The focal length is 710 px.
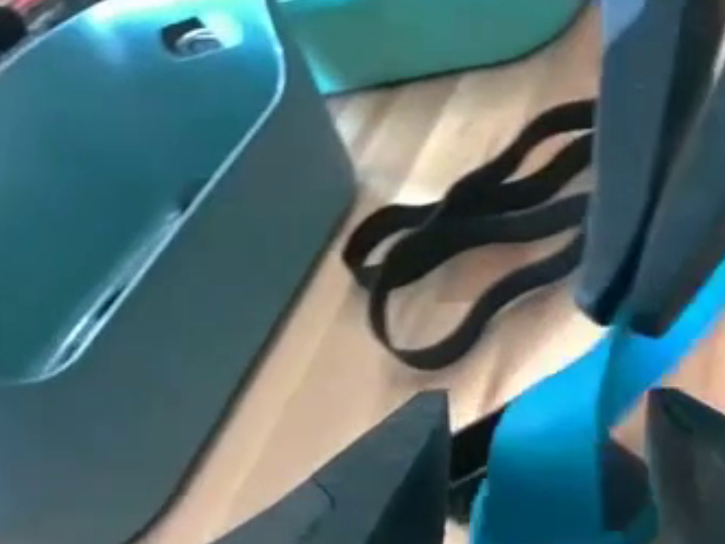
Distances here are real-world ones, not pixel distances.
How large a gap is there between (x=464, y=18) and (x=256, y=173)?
6.11 inches

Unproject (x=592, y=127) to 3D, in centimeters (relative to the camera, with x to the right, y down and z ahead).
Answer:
(10.0, -6.3, 29.9)

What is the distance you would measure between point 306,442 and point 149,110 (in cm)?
25.8

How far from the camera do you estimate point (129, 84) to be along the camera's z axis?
442 millimetres

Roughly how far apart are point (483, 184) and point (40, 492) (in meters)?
0.194

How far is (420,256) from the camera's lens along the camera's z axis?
0.301 metres

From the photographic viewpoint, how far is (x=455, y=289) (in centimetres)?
29.1

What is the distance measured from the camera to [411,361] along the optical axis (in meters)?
0.263

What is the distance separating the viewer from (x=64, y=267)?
0.431 metres

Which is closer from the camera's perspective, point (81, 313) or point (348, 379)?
point (348, 379)

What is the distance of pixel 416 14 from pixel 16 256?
25.1 centimetres

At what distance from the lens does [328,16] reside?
422 millimetres

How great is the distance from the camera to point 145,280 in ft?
0.881

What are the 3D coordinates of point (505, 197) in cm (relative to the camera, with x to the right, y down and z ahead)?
(6.1, -3.2, 29.7)

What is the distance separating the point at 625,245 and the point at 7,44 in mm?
4041

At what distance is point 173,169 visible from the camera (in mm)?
466

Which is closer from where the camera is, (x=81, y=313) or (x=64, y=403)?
(x=64, y=403)

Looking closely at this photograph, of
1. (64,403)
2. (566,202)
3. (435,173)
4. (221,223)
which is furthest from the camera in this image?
(435,173)

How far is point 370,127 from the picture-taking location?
1.425ft

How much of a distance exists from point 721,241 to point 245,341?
250 millimetres

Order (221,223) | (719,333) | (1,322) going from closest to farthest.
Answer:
1. (719,333)
2. (221,223)
3. (1,322)

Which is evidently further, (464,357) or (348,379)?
(348,379)

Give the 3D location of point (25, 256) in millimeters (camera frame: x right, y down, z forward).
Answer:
(-178, -8, 418)
